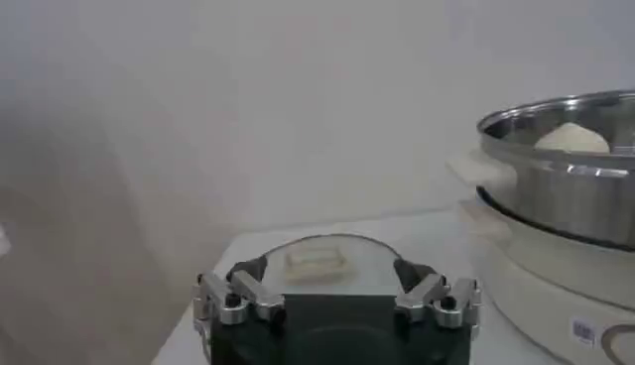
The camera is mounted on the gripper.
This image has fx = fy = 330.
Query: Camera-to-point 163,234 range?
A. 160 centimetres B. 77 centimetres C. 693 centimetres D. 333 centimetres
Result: B. 77 centimetres
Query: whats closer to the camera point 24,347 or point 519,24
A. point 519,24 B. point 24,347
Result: A. point 519,24
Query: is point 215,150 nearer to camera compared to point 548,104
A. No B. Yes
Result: A. No
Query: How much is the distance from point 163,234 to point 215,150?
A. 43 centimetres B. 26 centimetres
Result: B. 26 centimetres
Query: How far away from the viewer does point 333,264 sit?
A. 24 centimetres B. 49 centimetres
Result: B. 49 centimetres
